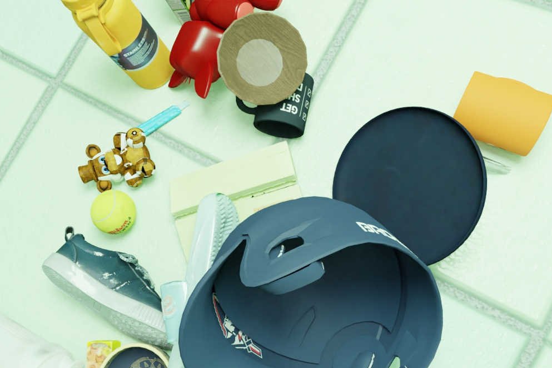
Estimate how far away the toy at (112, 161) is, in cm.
76.5
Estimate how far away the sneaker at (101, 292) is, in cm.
71.0
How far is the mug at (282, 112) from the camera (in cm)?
70.6
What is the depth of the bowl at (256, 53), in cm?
66.0
